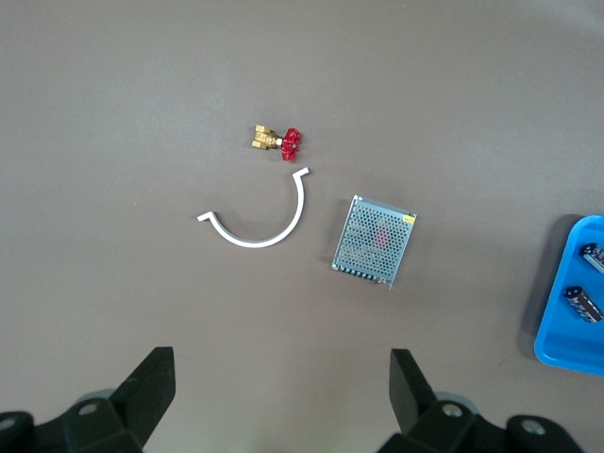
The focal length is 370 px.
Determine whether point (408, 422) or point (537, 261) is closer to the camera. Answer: point (408, 422)
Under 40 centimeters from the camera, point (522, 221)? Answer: no
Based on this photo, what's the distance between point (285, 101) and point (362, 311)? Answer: 38.0 centimeters
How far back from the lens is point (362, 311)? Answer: 64.2 centimeters
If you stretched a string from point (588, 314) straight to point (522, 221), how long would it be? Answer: 18.7 centimeters
